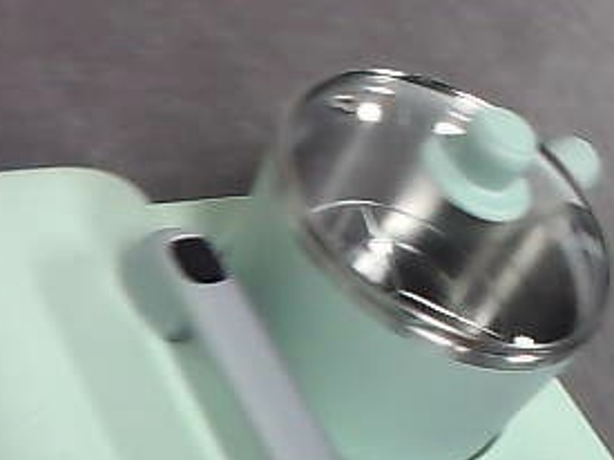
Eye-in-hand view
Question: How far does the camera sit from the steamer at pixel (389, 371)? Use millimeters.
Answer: 379 mm

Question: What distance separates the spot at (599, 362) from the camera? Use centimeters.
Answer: 61.6 cm

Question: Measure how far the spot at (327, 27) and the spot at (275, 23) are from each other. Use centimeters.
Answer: 4.4 cm

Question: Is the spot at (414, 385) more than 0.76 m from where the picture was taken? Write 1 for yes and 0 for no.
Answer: 0

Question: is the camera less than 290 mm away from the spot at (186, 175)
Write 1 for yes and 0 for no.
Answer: 0

